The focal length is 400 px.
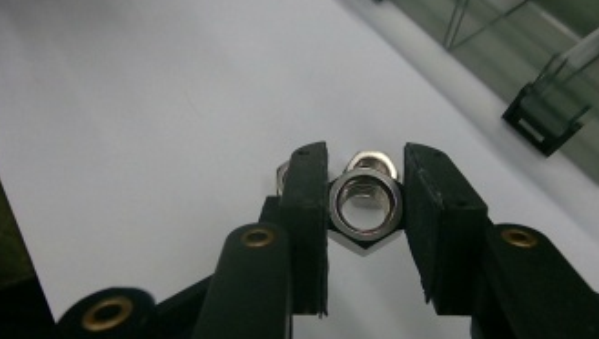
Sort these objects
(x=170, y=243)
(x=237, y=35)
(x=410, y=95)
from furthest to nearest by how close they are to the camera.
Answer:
(x=237, y=35), (x=410, y=95), (x=170, y=243)

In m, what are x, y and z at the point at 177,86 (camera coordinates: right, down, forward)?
(-0.060, -0.042, 0.201)

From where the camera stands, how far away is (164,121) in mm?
193

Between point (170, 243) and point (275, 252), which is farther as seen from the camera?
point (170, 243)

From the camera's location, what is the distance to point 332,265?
15.9 cm

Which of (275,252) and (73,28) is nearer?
(275,252)

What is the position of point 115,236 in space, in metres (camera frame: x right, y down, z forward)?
(-0.076, 0.027, 0.172)

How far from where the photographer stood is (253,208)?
6.75 inches

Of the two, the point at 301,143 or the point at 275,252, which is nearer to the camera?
the point at 275,252

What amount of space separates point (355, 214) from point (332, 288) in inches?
1.24

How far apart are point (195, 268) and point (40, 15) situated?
17.5 centimetres

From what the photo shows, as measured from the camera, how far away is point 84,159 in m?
0.188

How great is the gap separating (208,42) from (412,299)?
16.0cm

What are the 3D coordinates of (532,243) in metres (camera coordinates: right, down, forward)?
(0.041, 0.013, 0.067)

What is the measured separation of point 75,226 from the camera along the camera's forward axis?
0.573 feet

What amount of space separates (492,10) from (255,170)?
0.121 meters

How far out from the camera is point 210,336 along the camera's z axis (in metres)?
0.051

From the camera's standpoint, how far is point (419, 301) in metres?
0.150

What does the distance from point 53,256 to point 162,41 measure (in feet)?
0.380

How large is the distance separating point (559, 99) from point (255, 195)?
0.129 m

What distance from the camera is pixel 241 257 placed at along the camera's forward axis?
0.066m

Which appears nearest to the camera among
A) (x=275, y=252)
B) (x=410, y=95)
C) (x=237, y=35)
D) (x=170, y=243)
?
(x=275, y=252)

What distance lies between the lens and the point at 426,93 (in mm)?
188
